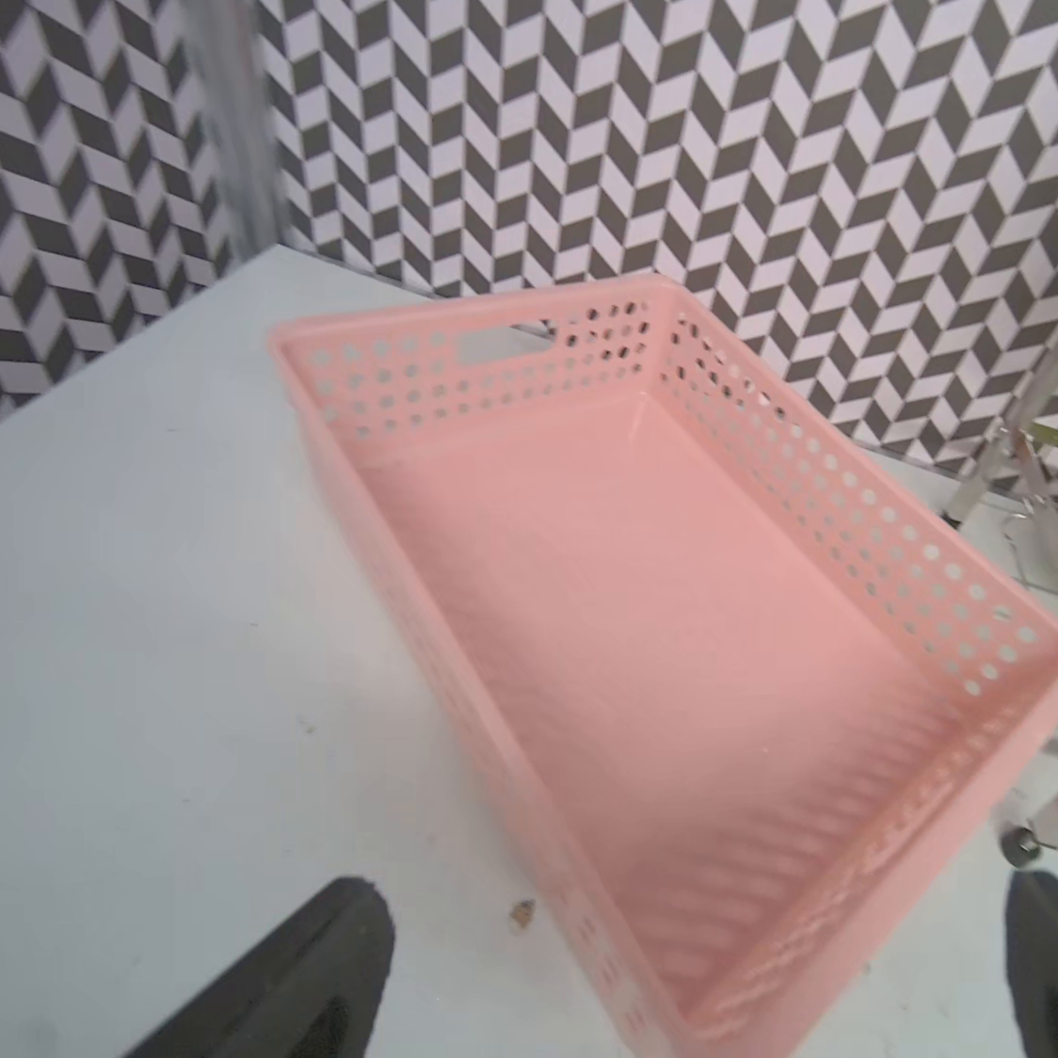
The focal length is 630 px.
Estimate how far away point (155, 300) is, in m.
0.479
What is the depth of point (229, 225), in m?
0.526
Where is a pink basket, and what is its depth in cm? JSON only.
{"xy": [750, 687], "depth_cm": 33.2}
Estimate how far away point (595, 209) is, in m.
0.470
